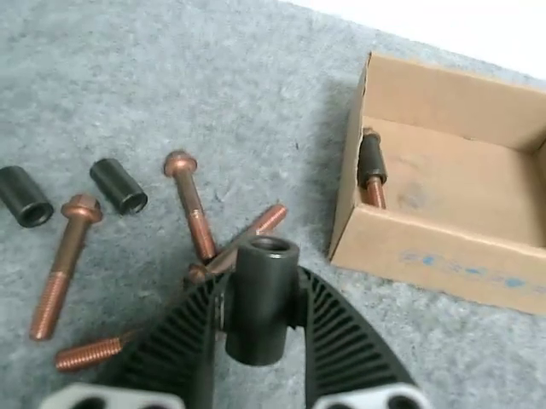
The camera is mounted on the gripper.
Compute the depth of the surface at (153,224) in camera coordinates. ~215 millimetres
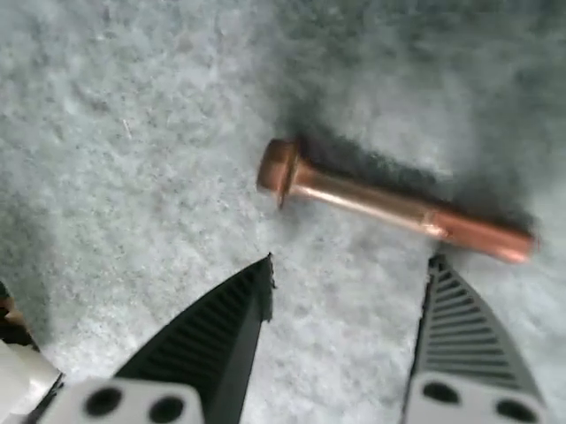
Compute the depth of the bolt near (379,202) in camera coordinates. ~104 millimetres
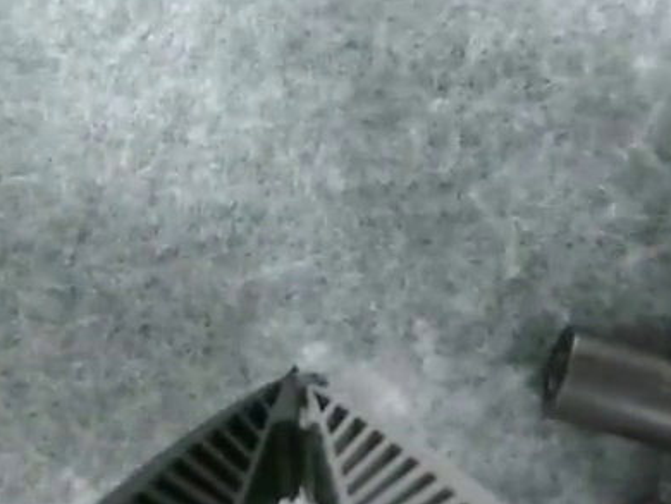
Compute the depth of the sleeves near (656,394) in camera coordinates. ~140 millimetres
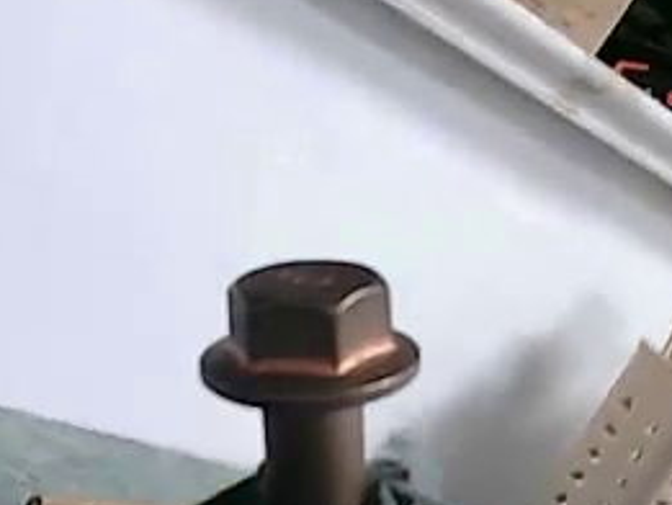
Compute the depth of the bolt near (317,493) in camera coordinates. ~118 millimetres
